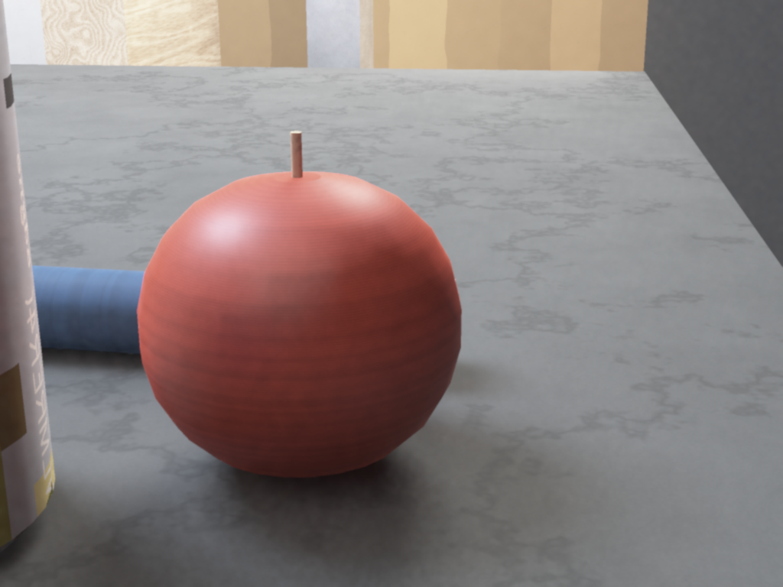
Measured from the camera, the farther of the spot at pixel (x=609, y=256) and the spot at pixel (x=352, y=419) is the spot at pixel (x=609, y=256).
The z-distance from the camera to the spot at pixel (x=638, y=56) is 3298 mm.
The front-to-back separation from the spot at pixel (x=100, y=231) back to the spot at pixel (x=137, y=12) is 1010 mm.
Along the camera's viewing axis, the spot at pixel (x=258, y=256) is 231 mm out.
